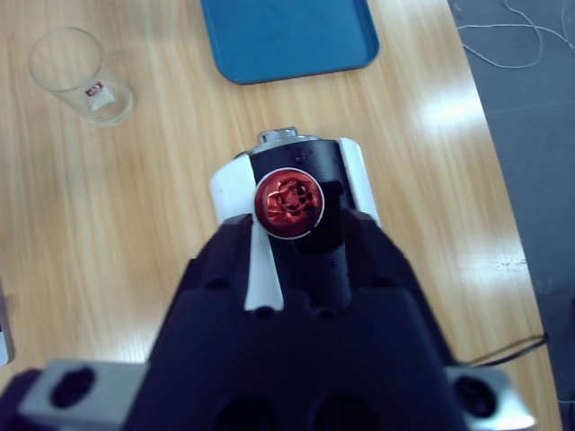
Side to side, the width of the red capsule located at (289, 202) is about 3.2 centimeters.
